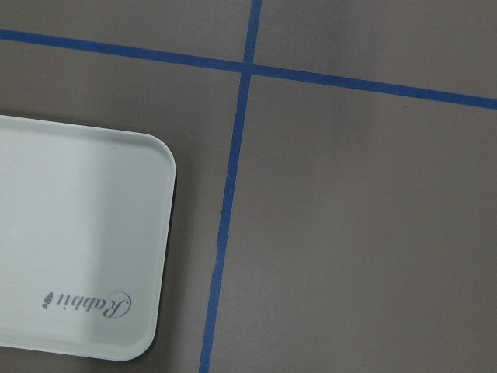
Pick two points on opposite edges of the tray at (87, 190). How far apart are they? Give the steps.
Real size ≈ 22.8 cm
Edges: (61, 353), (90, 127)
Size in the image = √((90 - 61)² + (353 - 127)²) = 228 px
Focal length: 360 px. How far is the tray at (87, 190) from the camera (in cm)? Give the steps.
Distance = focal length × real size / size in the image = 360 × 22.8 / 228 = 36.0 cm
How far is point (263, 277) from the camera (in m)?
0.36
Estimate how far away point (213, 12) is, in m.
0.36
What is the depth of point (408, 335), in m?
0.37
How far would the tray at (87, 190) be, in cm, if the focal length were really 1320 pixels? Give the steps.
Distance = focal length × real size / size in the image = 1320 × 22.8 / 228 = 132.0 cm
